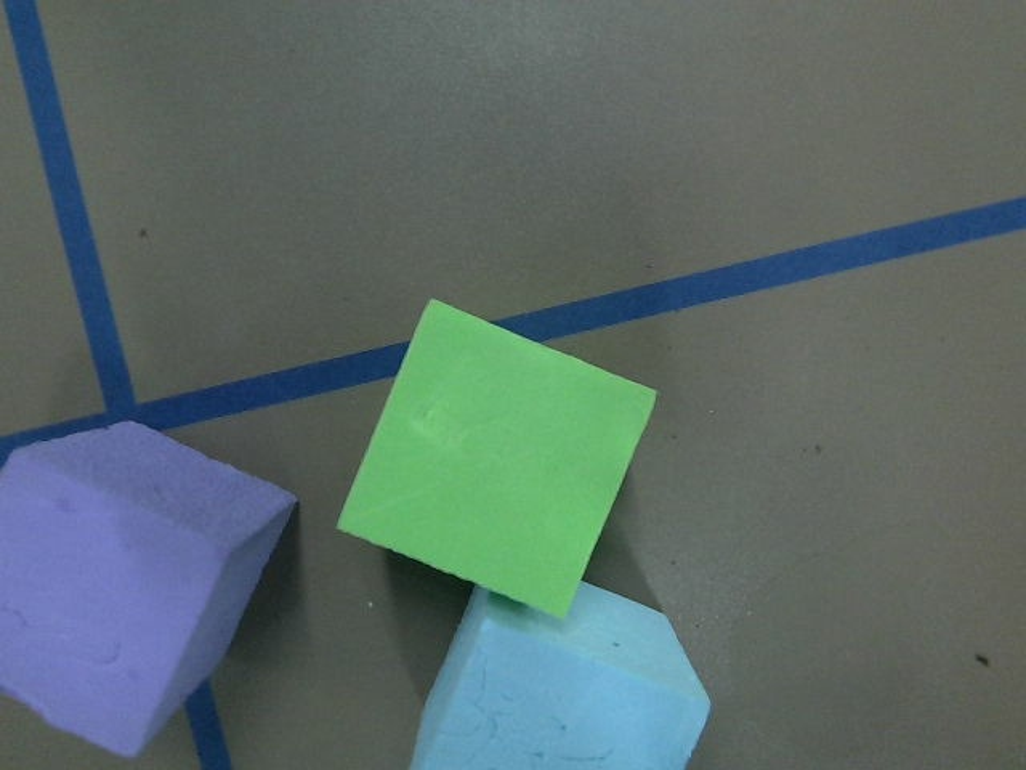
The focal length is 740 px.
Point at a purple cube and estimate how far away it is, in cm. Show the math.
Position in the image: (137, 541)
Edge pixels: (42, 716), (169, 439)
Apparent size = √((169 - 42)² + (716 - 439)²) = 305 px
Actual size ≈ 7.9 cm
Depth = focal length · actual size / apparent size = 740 · 7.9 / 305 = 19.2 cm
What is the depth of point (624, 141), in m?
0.229
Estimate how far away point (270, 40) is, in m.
0.226
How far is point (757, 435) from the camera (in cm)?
23.5
